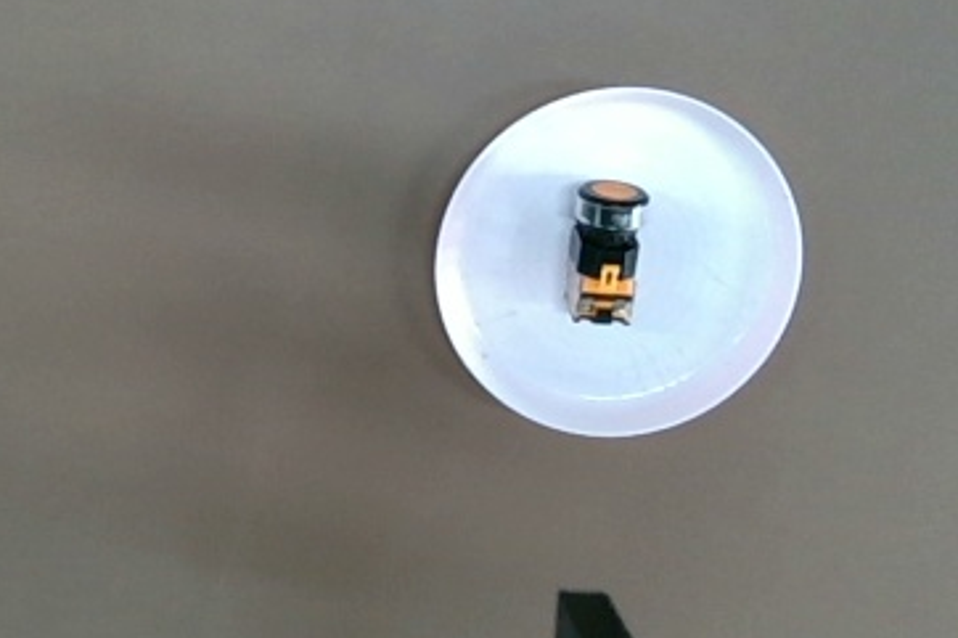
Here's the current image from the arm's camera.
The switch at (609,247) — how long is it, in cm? Around 7.0 centimeters
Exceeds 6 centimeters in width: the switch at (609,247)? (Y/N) N
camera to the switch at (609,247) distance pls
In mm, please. Around 498 millimeters
